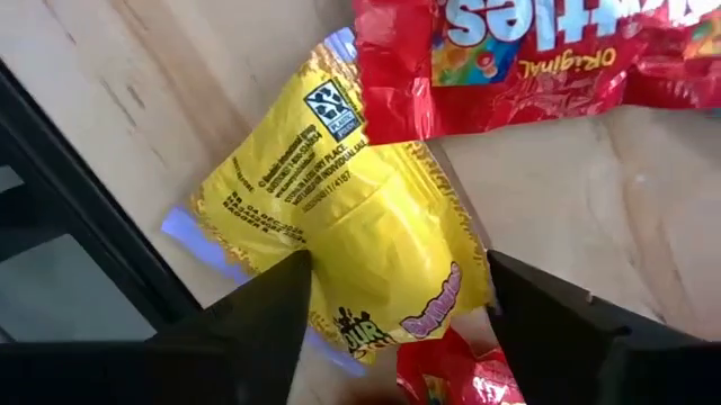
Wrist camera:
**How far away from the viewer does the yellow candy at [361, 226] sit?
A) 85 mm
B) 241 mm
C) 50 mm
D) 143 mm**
A)

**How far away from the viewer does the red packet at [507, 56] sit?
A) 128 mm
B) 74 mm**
B)

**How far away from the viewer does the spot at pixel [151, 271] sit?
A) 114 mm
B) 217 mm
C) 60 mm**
A)

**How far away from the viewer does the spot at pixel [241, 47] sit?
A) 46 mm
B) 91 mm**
B)

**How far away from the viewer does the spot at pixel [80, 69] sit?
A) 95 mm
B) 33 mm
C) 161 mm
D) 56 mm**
A)

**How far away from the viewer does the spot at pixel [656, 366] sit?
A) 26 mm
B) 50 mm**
B)

